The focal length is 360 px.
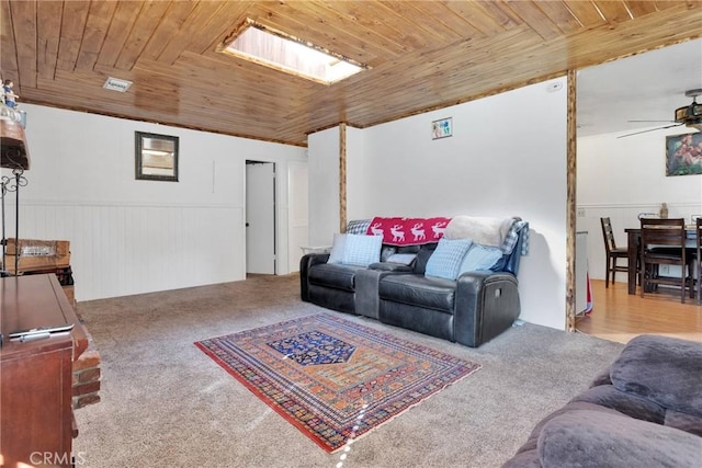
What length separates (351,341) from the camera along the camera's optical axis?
2.93 metres

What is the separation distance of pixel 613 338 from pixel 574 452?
3055mm

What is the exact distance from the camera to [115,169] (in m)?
4.57

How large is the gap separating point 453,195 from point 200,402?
125 inches

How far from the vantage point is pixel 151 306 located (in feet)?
13.5

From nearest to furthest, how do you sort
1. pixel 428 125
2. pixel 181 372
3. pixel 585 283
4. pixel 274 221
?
pixel 181 372, pixel 585 283, pixel 428 125, pixel 274 221

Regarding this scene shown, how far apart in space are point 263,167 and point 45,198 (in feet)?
9.83

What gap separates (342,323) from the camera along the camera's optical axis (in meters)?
3.42

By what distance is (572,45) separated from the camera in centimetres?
273

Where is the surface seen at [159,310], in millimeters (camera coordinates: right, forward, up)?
(-2065, 3922, -828)

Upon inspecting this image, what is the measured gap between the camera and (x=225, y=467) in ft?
4.83

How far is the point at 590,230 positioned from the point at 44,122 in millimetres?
7629

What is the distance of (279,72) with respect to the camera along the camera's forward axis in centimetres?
327

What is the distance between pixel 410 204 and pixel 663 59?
2647 mm

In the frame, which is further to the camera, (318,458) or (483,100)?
(483,100)

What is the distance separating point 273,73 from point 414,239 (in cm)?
214

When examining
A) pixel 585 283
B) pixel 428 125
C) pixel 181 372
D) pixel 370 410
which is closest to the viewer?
pixel 370 410

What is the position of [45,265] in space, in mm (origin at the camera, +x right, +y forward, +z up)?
(-2834, 3373, -295)

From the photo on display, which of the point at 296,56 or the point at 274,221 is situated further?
the point at 274,221

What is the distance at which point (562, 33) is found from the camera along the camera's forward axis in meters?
2.55

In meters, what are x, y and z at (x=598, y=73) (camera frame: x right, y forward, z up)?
(2.33, 3.43, 1.51)

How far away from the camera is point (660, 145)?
5.15 m

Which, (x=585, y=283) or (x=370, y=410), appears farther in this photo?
(x=585, y=283)
